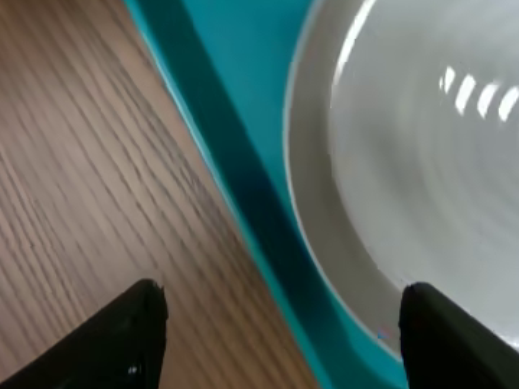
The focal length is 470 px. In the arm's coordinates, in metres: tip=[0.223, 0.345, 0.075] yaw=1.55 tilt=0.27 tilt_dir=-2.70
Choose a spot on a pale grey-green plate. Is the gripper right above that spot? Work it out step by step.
Pale grey-green plate: at (516, 123)
Where the gripper would land: (304, 203)
Gap right in the image ≈ 0.070 m
Gap up in the image ≈ 0.027 m
Image right, in the arm's axes = (cos(yaw), sin(yaw)) = (cos(1.55), sin(1.55)) = (0.021, 1.000)
Image up, in the arm's axes = (-sin(yaw), cos(yaw)) = (-1.000, 0.021)
Move = gap right · image right + gap up · image up = 0.070 · (0.021, 1.000) + 0.027 · (-1.000, 0.021) = (-0.026, 0.071) m
Target = tip + move = (0.223, 0.345) + (-0.026, 0.071) = (0.197, 0.416) m
Distance to move = √((-0.026)² + 0.071²) = 0.076 m
Lined up (within 0.02 m)? 0.076 ≥ 0.02, so no
